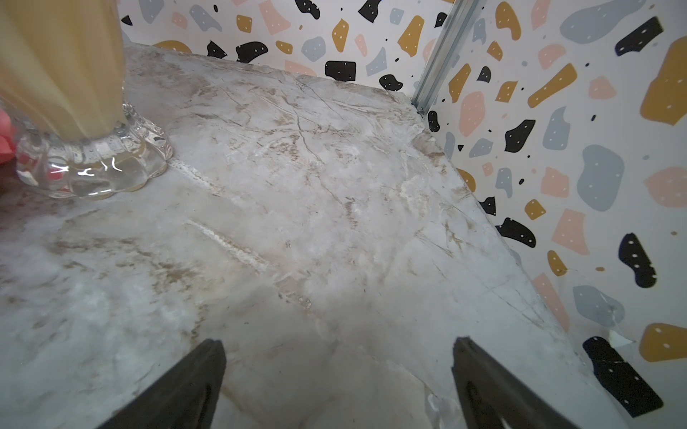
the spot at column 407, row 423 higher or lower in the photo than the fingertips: lower
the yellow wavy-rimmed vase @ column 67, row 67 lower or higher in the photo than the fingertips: higher
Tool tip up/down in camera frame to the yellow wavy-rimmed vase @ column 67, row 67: up
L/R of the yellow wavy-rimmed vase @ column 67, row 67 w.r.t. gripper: left
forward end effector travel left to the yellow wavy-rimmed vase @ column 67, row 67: 7.7 centimetres
